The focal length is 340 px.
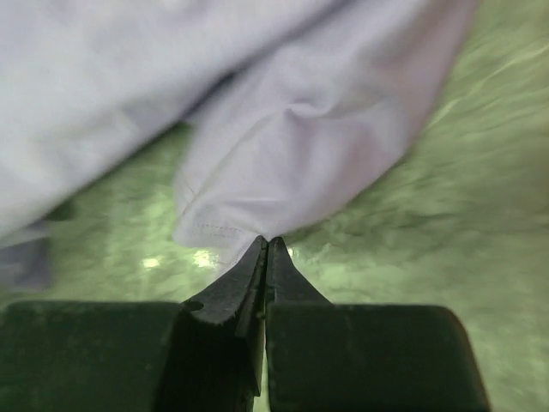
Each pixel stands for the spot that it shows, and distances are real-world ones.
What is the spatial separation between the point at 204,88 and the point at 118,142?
53 millimetres

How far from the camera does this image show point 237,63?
17.3cm

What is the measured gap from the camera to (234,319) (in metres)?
0.062

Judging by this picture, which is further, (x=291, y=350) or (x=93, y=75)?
(x=93, y=75)

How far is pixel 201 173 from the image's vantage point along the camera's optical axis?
192 millimetres

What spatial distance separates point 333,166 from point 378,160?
30 mm

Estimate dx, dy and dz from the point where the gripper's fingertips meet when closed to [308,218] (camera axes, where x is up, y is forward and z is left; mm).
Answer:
(11, 26, -19)

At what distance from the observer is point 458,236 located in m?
0.192

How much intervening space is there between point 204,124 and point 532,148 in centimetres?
18.0

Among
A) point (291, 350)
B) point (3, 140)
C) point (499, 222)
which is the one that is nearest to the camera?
point (291, 350)

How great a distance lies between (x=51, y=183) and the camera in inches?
6.48

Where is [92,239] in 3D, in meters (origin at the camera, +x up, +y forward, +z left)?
(-0.024, 0.231, 0.130)

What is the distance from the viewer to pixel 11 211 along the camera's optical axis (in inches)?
6.56

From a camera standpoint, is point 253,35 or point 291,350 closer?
point 291,350

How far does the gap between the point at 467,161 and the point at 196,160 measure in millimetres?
152

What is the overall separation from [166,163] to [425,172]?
6.10 inches

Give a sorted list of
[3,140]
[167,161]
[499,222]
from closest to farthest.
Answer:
[3,140]
[499,222]
[167,161]

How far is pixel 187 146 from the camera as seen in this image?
207 mm

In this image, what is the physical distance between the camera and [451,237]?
0.192 meters

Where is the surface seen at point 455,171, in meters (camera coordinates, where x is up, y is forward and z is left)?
(0.018, 0.186, -0.097)

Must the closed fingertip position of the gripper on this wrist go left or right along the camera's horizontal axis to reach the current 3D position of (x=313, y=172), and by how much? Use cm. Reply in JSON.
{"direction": "right", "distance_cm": 2.1}

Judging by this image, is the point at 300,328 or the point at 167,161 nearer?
the point at 300,328

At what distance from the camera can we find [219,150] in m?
0.186

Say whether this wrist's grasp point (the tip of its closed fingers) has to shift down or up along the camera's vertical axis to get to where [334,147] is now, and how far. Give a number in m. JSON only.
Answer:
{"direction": "up", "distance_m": 0.047}

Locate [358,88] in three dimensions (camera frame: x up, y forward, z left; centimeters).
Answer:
(5.6, 16.4, -3.7)

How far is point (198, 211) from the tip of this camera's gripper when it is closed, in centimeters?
5.2

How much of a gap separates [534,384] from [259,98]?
0.761 ft
